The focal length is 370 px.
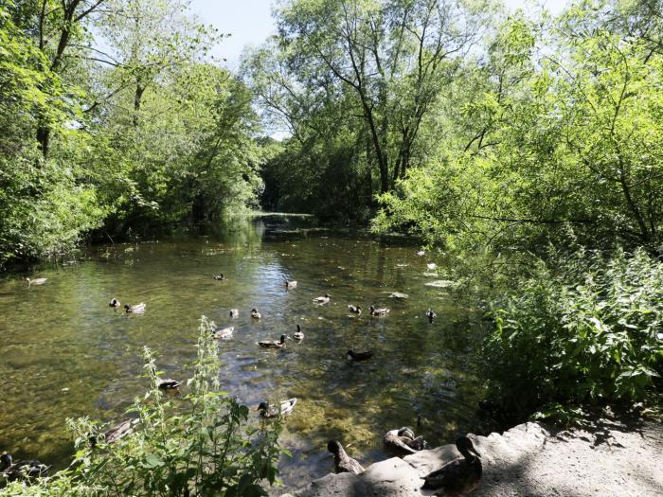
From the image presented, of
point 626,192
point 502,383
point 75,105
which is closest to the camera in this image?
point 502,383

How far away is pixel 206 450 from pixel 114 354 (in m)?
6.59

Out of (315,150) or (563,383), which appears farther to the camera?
(315,150)

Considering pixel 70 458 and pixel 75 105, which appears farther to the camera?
pixel 75 105

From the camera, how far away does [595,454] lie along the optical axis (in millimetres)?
3830

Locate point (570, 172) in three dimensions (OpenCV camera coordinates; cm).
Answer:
(496, -157, 772)

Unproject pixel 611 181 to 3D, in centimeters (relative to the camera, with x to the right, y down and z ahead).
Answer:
(536, -129, 712)

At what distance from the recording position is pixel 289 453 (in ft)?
9.52

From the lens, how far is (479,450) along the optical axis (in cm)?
398

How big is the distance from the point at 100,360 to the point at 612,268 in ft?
31.9

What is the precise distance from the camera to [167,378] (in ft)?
24.2

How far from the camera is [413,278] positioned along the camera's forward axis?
1644cm

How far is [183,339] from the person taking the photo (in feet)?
30.6

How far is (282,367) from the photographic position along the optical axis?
26.4 feet

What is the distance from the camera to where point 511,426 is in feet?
18.1

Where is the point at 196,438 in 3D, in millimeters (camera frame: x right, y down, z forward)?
(-1106, 1560, 3049)

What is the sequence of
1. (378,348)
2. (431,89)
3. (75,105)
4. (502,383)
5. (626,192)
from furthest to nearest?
(431,89) > (75,105) > (378,348) > (626,192) > (502,383)

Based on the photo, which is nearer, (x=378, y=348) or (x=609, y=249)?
(x=609, y=249)

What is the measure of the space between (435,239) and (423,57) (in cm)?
2887

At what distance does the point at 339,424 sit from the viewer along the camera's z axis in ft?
19.9

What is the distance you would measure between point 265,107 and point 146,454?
4614cm

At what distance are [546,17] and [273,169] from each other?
218 feet

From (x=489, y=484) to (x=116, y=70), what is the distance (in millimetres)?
20450
